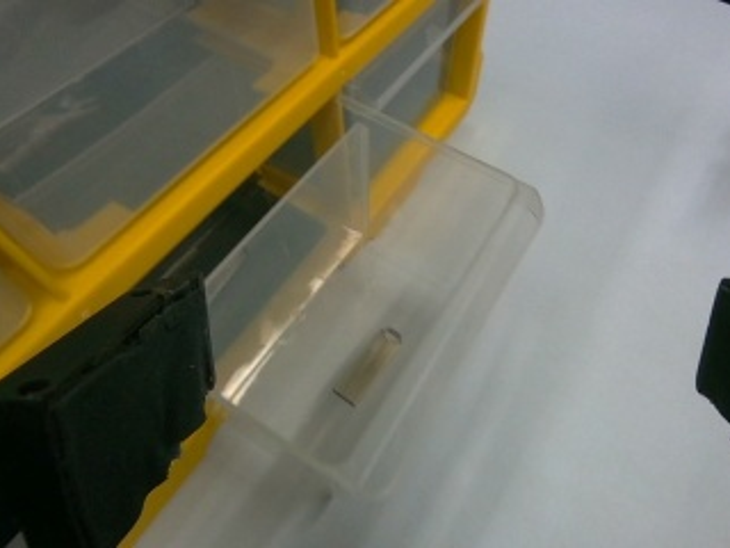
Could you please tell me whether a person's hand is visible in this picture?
No, there is no person's hand in view.
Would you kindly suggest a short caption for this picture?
Open clear drawer in a yellow cabinet
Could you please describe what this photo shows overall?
A clear plastic drawer is pulled out of a yellow-framed storage cabinet, with a small, shiny cylindrical object visible at its bottom. Dark gripper fingers appear at the left and right edges of the view. The surface around the cabinet is pale and plain.
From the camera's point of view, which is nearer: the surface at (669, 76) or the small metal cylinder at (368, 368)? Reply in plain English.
Looks like the small metal cylinder at (368, 368).
